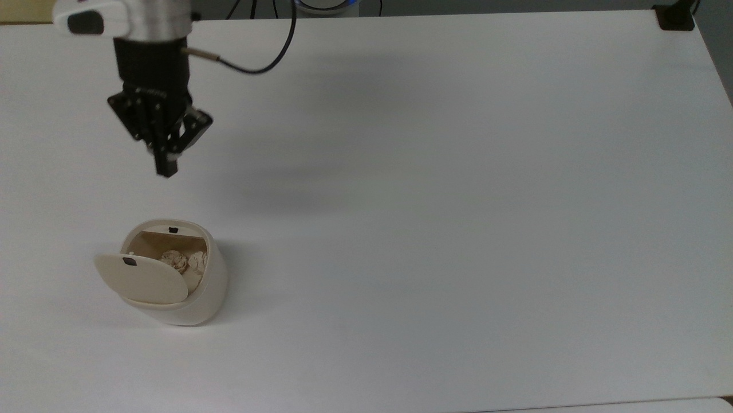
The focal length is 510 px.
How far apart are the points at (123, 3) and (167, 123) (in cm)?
14.1
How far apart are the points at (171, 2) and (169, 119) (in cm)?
13.4
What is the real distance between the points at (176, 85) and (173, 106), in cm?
2.7
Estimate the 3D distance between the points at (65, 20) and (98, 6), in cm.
3.3
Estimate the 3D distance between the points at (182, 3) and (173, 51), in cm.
5.0
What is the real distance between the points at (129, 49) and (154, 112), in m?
0.077
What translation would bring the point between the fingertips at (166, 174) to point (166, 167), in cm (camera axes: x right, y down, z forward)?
0.6, -0.7, -1.5
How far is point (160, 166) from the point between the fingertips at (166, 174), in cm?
2.0
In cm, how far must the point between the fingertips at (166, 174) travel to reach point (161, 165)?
2.3
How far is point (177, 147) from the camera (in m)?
0.596
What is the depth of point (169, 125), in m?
0.586
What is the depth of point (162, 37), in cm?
51.0
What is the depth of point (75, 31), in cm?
48.5
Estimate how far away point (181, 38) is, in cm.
55.9
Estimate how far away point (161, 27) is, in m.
0.503
